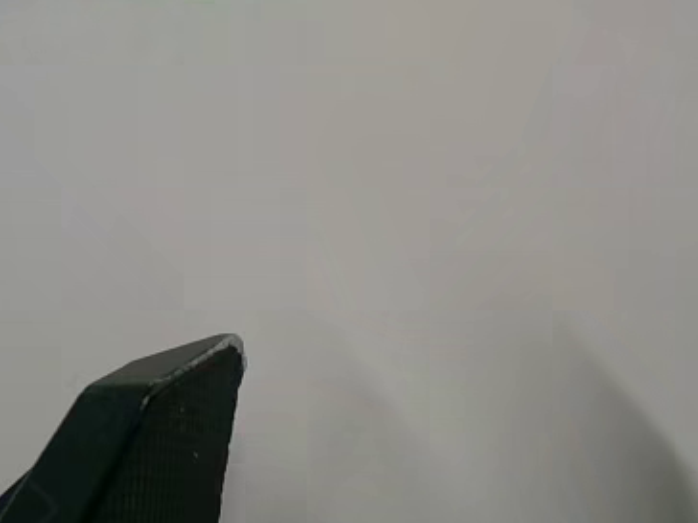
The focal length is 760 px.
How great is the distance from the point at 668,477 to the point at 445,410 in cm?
3.8

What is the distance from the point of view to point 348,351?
139 mm

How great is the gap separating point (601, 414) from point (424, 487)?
3.3 centimetres

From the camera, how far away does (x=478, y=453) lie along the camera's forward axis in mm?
123

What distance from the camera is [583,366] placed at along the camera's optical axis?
13.3 cm

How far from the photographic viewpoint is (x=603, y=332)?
138 mm

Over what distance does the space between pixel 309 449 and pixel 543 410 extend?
0.132 ft

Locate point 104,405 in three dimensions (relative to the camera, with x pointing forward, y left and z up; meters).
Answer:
(0.075, 0.023, -0.014)

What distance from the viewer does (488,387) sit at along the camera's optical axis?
0.432 feet

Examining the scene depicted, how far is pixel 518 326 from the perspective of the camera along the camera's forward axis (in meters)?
0.14

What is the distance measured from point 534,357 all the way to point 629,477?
0.03 m

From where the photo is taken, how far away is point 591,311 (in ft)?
0.46

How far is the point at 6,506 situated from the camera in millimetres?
64

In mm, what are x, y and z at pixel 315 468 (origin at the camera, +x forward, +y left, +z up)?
(122, 5, -33)

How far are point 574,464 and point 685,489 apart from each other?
0.02 m

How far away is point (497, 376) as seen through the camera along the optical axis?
13.3 centimetres

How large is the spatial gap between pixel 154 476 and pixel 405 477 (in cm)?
5.6

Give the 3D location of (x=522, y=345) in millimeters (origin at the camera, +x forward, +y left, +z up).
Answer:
(138, -32, -16)
